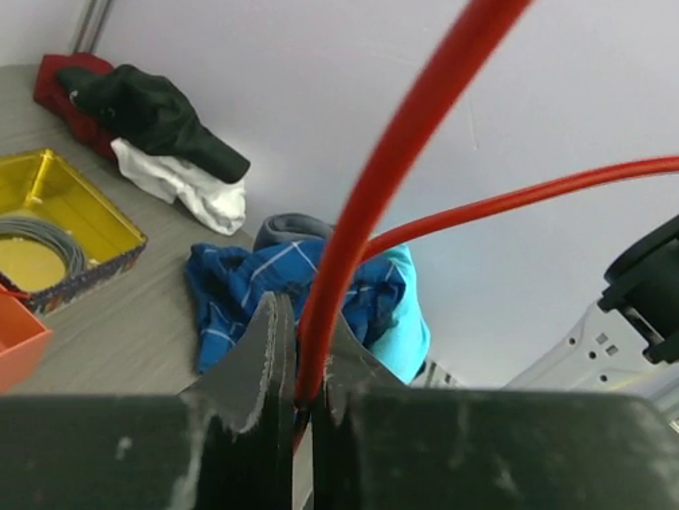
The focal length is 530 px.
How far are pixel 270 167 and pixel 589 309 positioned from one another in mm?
532

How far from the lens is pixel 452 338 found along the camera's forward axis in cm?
82.9

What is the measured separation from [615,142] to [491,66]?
0.583 feet

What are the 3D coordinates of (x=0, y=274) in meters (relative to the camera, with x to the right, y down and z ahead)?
(-0.297, 0.017, 0.444)

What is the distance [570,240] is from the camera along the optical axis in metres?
0.717

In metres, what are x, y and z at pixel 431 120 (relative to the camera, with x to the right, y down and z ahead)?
(0.010, -0.015, 0.061)

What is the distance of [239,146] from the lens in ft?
2.708

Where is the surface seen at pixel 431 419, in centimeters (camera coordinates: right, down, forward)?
(0.6, 1.0, 3.4)

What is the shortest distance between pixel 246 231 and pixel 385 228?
215 mm

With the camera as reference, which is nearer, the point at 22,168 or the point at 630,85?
the point at 22,168

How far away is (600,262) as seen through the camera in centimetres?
71.6

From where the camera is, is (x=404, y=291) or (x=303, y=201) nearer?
(x=404, y=291)

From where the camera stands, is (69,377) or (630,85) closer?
(69,377)

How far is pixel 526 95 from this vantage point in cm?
66.8

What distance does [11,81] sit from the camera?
0.731 meters

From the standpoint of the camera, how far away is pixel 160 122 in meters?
0.647

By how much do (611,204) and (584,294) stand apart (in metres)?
0.131

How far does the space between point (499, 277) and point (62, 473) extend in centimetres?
77.8

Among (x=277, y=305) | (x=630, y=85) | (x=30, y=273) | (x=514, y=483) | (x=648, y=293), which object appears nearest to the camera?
(x=514, y=483)

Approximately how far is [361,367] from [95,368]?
1.575 feet

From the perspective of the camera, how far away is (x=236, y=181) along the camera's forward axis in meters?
0.710

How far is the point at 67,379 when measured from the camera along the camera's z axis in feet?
1.557

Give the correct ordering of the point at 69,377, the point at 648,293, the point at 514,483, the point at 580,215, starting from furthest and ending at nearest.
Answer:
the point at 580,215, the point at 69,377, the point at 648,293, the point at 514,483
